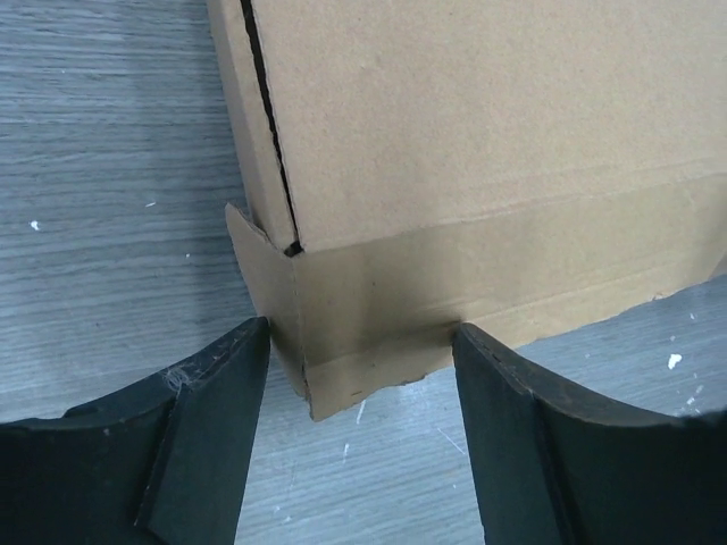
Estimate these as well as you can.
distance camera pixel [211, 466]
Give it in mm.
Around 96mm.
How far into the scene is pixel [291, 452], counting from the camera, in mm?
Around 179mm.
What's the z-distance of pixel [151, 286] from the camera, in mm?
Around 160mm.
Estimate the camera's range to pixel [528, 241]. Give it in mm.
Around 139mm.
